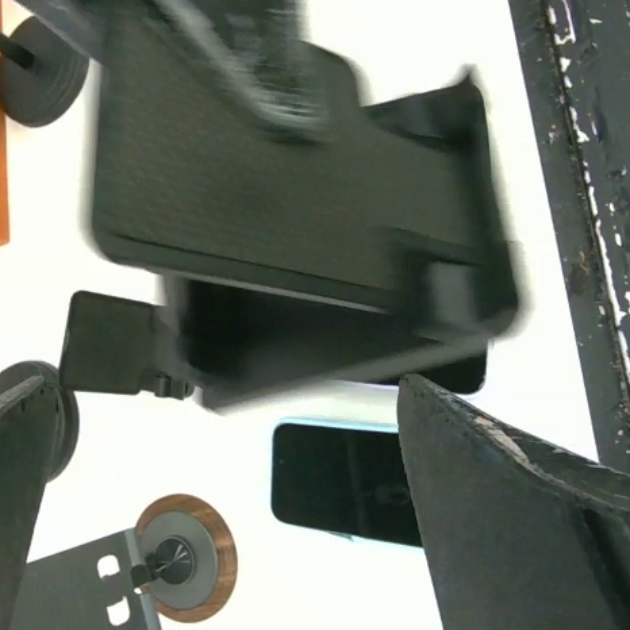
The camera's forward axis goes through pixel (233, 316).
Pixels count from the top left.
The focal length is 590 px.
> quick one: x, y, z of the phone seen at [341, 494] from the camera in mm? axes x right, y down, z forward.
(71, 117, 384)
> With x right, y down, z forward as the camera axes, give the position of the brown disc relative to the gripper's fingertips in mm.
(-31, 125, 295)
